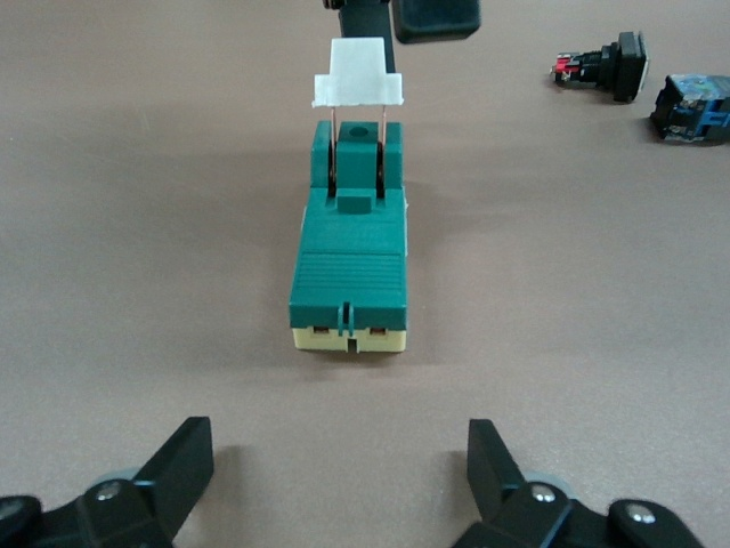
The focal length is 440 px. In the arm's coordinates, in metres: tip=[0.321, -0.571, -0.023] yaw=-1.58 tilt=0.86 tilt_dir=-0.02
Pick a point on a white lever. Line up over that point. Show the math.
White lever: at (356, 77)
Where the gripper would land: (340, 446)
Gap right in the image ≈ 0.007 m
Gap up in the image ≈ 0.137 m
Image right, in the arm's axes = (cos(yaw), sin(yaw)) = (cos(-1.58), sin(-1.58)) = (-0.009, -1.000)
Image up, in the arm's axes = (-sin(yaw), cos(yaw)) = (1.000, -0.009)
Move = gap right · image right + gap up · image up = 0.007 · (-0.009, -1.000) + 0.137 · (1.000, -0.009) = (0.137, -0.008) m
Target = tip + move = (0.321, -0.571) + (0.137, -0.008) = (0.458, -0.579) m
Distance to move = √(0.137² + (-0.008)²) = 0.137 m
Lined up to begin with (within 0.02 m)? 0.137 ≥ 0.02, so no
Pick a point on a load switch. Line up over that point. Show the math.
Load switch: at (349, 259)
Where the gripper would land: (340, 446)
Gap right in the image ≈ 0.003 m
Gap up in the image ≈ 0.055 m
Image right, in the arm's axes = (cos(yaw), sin(yaw)) = (cos(-1.58), sin(-1.58)) = (-0.009, -1.000)
Image up, in the arm's axes = (-sin(yaw), cos(yaw)) = (1.000, -0.009)
Move = gap right · image right + gap up · image up = 0.003 · (-0.009, -1.000) + 0.055 · (1.000, -0.009) = (0.055, -0.003) m
Target = tip + move = (0.321, -0.571) + (0.055, -0.003) = (0.376, -0.574) m
Distance to move = √(0.055² + (-0.003)²) = 0.055 m
Lined up to begin with (within 0.02 m)? 0.055 ≥ 0.02, so no
